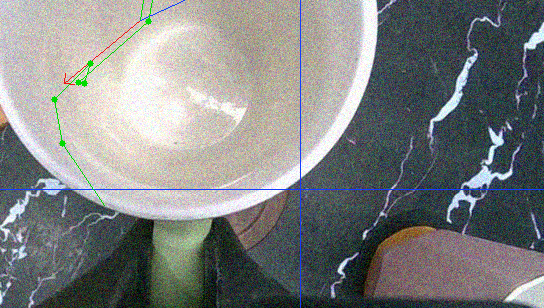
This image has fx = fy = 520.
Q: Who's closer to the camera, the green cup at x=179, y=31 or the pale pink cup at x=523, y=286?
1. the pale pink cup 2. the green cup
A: 2. the green cup
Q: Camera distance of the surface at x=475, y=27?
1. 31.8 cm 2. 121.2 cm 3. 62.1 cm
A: 1. 31.8 cm
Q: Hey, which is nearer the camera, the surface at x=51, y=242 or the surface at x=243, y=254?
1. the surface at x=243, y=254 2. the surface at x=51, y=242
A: 1. the surface at x=243, y=254
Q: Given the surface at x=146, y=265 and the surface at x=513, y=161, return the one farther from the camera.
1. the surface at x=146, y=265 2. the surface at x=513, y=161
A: 2. the surface at x=513, y=161
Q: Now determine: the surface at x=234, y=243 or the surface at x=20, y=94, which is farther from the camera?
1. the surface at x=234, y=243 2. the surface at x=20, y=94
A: 1. the surface at x=234, y=243
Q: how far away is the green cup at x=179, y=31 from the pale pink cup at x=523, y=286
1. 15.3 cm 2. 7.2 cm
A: 1. 15.3 cm
